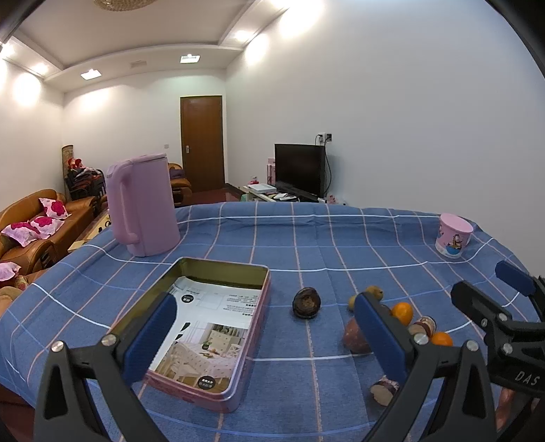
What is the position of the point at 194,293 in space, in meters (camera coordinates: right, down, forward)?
(-0.120, 0.112, 0.303)

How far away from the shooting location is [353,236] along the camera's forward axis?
0.486m

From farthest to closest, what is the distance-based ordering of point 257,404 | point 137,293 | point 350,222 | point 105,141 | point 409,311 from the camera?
point 105,141, point 350,222, point 137,293, point 409,311, point 257,404

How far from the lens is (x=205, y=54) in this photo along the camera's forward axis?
9.404ft

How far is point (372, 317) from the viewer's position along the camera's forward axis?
3.30 inches

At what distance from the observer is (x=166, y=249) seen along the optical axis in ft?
1.434

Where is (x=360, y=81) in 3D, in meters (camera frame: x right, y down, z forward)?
(0.657, -1.044, 1.248)

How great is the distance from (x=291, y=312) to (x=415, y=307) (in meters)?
0.199

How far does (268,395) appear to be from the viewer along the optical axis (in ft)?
0.516

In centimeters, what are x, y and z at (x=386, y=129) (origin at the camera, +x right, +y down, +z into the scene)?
(76.1, -62.2, 119.4)

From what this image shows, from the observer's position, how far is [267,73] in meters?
2.348

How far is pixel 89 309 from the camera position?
8.92 inches

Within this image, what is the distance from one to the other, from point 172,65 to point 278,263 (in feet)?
14.841

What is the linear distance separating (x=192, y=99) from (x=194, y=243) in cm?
432.1

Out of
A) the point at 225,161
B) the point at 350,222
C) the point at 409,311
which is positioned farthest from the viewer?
the point at 225,161

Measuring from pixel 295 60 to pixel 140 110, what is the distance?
3.144m

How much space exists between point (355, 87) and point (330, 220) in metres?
1.387

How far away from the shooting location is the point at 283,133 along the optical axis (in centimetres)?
234.0

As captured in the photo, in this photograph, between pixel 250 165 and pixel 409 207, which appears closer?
pixel 409 207

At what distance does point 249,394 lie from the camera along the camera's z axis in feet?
0.520

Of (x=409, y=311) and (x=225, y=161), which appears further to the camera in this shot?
(x=225, y=161)

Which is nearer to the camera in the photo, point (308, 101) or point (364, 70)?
point (364, 70)

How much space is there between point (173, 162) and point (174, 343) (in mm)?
4289
